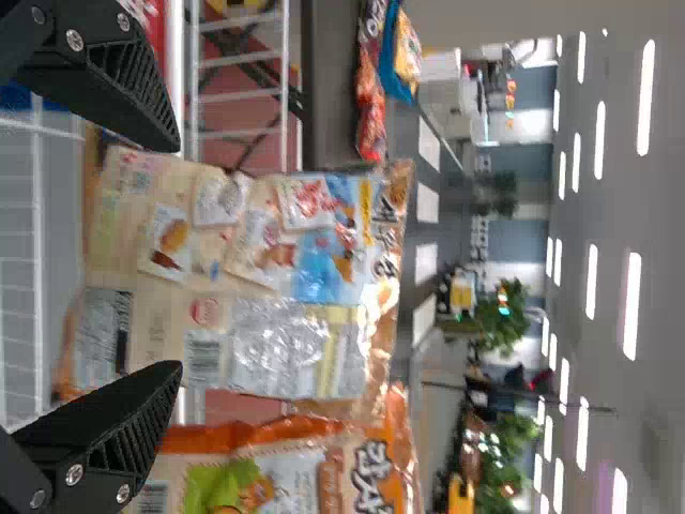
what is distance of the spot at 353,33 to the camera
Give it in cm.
About 119.5 cm from the camera.
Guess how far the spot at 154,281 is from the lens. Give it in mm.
Around 232 mm.
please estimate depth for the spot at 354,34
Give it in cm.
Roughly 120.3 cm.
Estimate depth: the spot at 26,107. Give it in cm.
I'd say 27.6 cm.
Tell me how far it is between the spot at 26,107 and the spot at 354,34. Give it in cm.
About 109.5 cm apart.
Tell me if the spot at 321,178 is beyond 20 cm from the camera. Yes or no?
yes
